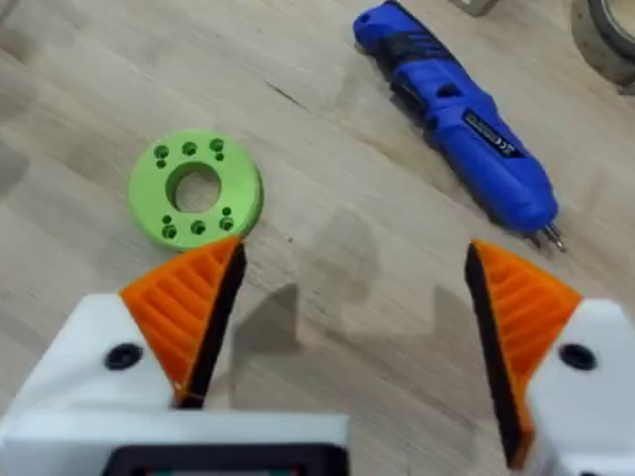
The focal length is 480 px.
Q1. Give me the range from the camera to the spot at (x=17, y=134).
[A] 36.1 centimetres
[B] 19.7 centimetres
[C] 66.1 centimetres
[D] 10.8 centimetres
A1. A

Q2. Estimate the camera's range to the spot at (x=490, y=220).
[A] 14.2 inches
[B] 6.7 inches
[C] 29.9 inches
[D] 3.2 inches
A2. A

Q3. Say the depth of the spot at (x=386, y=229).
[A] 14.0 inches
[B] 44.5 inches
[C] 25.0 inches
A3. A

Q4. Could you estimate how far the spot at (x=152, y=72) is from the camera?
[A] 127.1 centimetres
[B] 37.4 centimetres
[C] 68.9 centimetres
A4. B

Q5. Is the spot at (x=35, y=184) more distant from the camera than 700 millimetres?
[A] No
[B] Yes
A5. A

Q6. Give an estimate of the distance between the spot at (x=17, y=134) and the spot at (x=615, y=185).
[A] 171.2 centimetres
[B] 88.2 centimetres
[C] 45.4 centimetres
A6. C

